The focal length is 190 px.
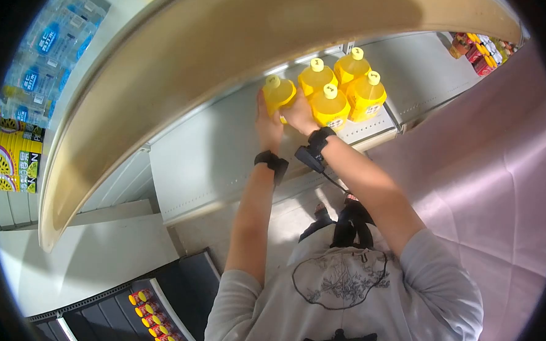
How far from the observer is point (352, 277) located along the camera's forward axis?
8.10 inches

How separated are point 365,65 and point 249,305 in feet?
1.83

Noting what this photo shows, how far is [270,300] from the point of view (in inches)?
8.07

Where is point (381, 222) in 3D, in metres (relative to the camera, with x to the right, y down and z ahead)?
(0.168, 0.080, 0.249)

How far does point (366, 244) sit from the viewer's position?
1.195 feet

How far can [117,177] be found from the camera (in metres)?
0.78

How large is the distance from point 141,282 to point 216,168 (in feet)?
2.98

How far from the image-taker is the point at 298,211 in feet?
4.29

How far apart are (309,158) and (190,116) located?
49.0 cm

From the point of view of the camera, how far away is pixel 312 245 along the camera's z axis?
426mm

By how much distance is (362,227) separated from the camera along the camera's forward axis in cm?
42.1

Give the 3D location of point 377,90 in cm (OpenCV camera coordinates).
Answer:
(24.2, -18.9, 36.6)

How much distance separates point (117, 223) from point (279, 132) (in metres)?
1.31

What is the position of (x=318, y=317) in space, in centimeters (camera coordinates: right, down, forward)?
(5.3, 17.3, 16.9)

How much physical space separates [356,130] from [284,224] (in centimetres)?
92.5

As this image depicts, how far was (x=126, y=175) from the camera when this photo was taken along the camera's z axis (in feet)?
2.75

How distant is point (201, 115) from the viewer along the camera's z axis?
24.75 inches

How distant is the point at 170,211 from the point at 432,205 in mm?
1015
